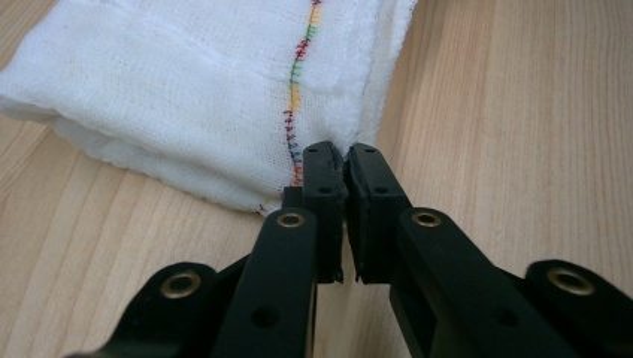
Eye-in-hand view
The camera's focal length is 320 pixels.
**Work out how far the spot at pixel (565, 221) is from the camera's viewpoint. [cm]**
approx. 11.3 centimeters

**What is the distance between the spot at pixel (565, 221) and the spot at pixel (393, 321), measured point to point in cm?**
approx. 7.1 centimeters

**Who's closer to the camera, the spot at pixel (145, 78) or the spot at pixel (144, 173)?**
the spot at pixel (145, 78)

